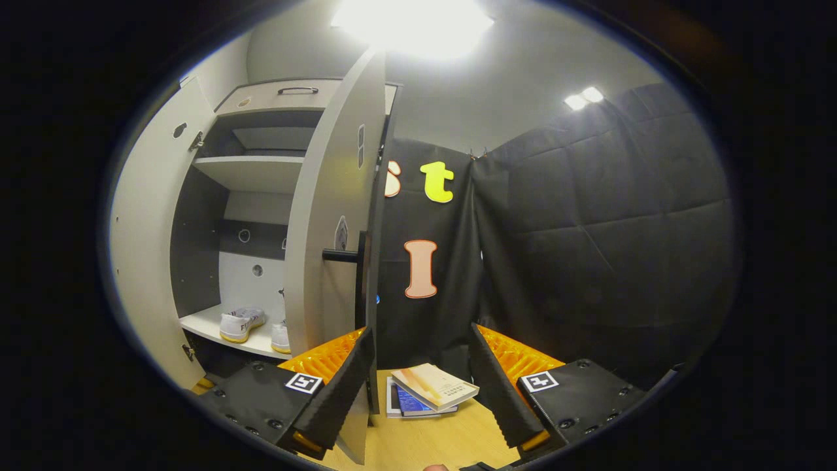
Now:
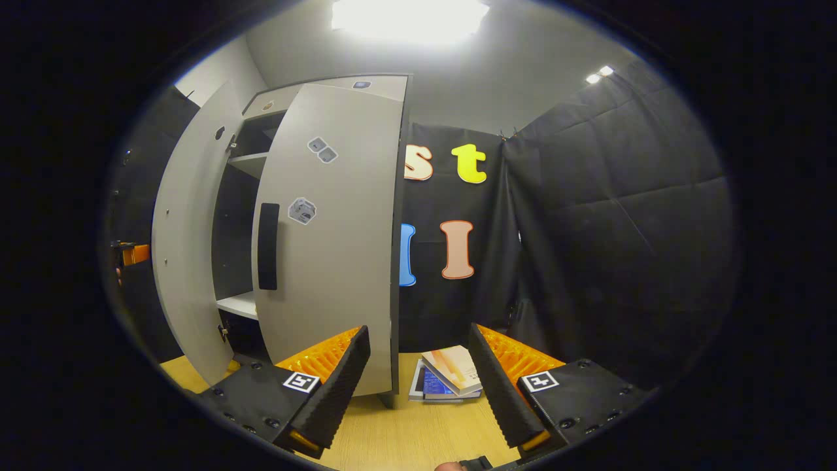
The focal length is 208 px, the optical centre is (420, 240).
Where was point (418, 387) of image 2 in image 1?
[394, 405]
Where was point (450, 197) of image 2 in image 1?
[416, 216]
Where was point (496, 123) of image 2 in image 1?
[465, 142]
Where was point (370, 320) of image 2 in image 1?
hidden
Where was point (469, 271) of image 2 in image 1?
[432, 290]
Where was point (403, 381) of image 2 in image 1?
[380, 398]
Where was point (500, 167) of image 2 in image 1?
[466, 187]
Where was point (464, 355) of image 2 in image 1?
[435, 373]
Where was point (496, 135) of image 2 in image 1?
[466, 153]
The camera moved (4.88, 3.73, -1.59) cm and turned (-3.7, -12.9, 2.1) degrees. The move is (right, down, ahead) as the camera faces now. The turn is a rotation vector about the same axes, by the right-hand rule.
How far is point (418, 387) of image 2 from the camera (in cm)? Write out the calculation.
Match in image 1: (394, 405)
Lens distortion: too large to triangulate
Estimated depth ≈ 50.5 cm
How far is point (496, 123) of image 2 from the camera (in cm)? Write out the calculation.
Match in image 1: (465, 142)
Lens distortion: too large to triangulate
Estimated depth ≈ 111.6 cm
